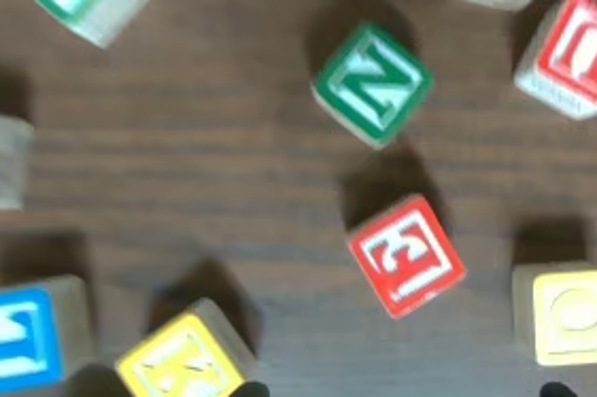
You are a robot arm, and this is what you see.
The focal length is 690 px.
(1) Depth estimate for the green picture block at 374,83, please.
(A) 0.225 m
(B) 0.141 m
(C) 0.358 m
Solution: (A)
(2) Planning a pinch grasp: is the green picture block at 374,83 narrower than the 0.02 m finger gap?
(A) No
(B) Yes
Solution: (A)
